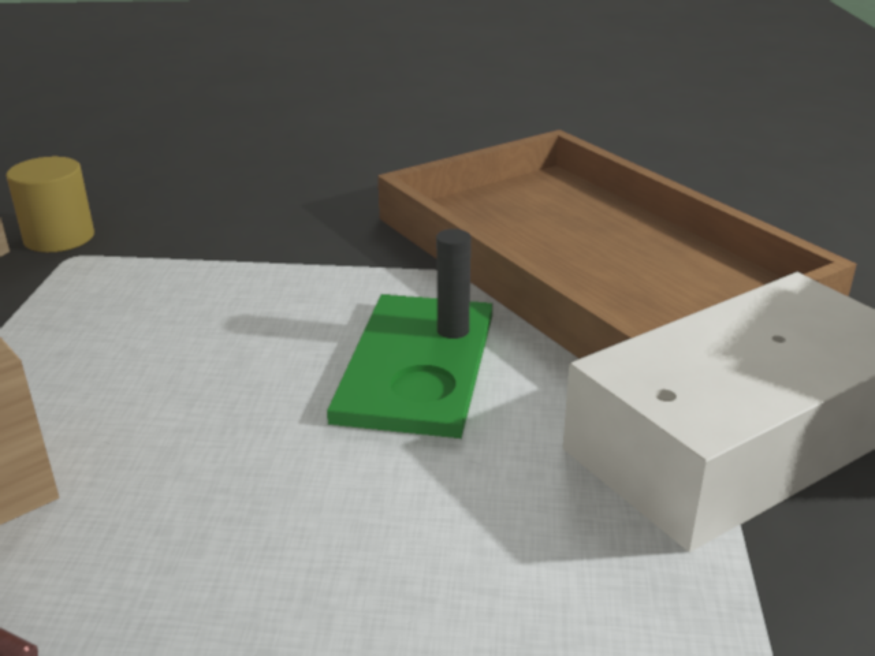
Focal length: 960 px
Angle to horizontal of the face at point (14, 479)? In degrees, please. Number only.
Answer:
90
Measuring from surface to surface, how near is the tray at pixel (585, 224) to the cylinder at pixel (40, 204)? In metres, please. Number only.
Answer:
0.189
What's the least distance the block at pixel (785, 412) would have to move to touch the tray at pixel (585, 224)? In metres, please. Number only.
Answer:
0.006
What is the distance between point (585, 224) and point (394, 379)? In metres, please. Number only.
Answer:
0.209
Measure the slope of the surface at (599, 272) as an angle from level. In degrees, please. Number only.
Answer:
0
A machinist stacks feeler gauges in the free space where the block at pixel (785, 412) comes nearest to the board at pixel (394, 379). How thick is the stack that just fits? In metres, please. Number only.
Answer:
0.047
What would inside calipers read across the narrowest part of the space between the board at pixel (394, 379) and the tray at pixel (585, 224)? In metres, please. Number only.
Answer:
0.012
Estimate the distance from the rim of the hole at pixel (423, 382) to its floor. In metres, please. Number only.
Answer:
0.004
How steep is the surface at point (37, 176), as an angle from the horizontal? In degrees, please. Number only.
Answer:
2
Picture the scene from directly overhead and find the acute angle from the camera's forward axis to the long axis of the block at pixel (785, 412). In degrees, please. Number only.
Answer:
57
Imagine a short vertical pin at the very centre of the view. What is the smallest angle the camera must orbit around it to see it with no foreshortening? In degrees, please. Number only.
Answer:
32
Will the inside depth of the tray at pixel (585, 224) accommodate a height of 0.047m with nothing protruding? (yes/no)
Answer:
No
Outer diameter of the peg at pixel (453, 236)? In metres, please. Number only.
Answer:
0.017
